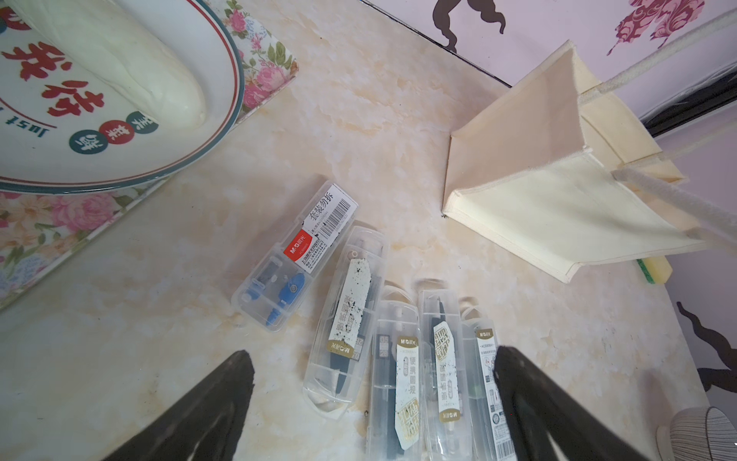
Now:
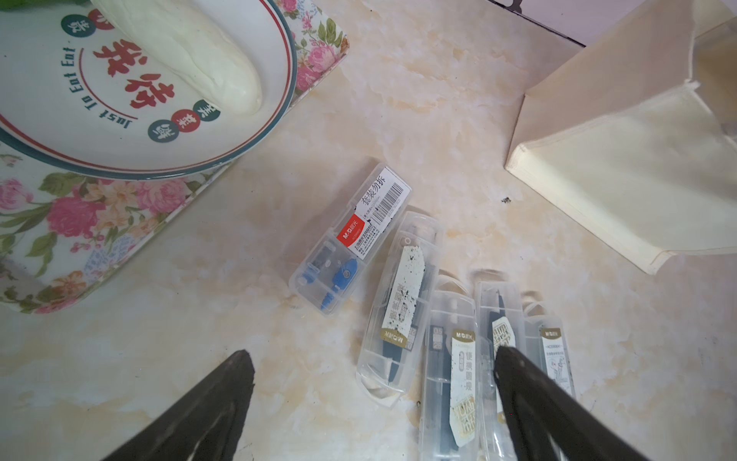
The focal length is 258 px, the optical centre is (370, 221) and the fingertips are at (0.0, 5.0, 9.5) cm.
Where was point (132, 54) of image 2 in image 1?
[52, 59]
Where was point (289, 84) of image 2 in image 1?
[235, 100]
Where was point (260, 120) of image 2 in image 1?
[203, 135]
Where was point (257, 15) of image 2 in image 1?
[202, 31]
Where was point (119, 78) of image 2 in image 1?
[35, 83]
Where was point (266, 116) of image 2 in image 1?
[210, 131]
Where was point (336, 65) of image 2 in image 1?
[285, 86]
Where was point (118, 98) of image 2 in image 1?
[32, 104]
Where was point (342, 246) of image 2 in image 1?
[289, 261]
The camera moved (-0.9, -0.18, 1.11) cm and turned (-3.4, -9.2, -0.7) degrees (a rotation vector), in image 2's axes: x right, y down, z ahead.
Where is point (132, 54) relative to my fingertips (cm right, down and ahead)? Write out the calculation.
In image 1: (52, 59)
Lens distortion: small
Without the rotation = (52, 59) rotated by (3.4, 9.2, 0.7) degrees = (133, 62)
Parallax in y = 62 − 54 = 8 px, too small to triangulate
Estimated depth ≈ 19.1 cm
Right of the camera ≈ -17.8 cm
Down from the camera ≈ -11.6 cm
Offset = (right, down, depth) − fingertips = (-17.8, -11.6, 19.1) − (0.0, 5.0, 9.5) = (-17.8, -16.6, 9.6) cm
Between the fingers? no
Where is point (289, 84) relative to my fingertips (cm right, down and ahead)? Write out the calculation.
In image 1: (235, 100)
Lens distortion: small
Without the rotation = (235, 100) rotated by (3.4, 9.2, 0.7) degrees = (283, 88)
Parallax in x = 283 − 289 = -6 px, too small to triangulate
Estimated depth ≈ 20.7 cm
Right of the camera ≈ -6.6 cm
Down from the camera ≈ -10.3 cm
Offset = (right, down, depth) − fingertips = (-6.6, -10.3, 20.7) − (0.0, 5.0, 9.5) = (-6.6, -15.3, 11.2) cm
Between the fingers? no
